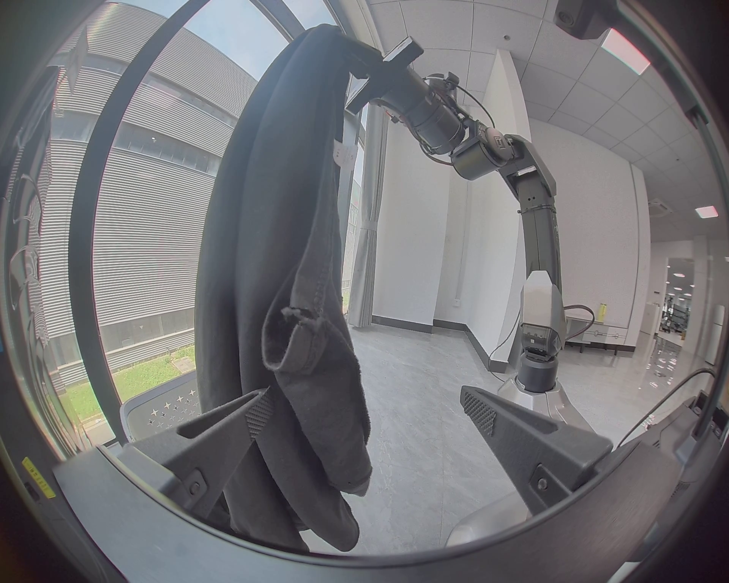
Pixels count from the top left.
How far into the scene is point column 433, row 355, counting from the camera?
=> 149 cm
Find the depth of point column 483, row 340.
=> 159 cm
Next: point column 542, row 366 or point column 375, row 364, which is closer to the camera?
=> Point column 542, row 366
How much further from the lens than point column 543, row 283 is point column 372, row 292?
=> 154 cm
